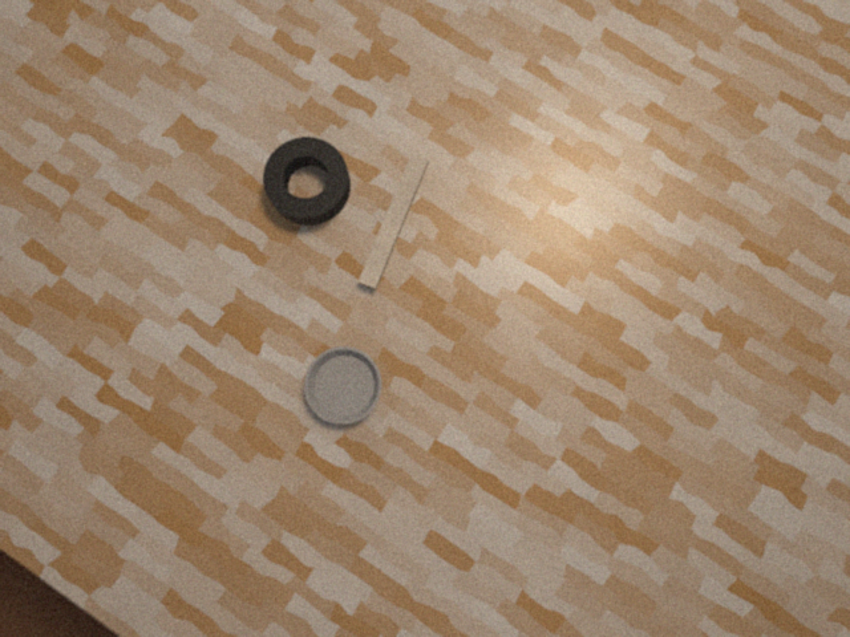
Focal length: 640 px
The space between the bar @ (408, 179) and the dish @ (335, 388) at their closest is 0.045 m.
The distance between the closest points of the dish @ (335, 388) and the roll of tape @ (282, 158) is 0.094 m.
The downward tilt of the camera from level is 81 degrees.
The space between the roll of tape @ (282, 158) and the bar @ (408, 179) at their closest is 0.032 m.
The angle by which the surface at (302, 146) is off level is 0 degrees.
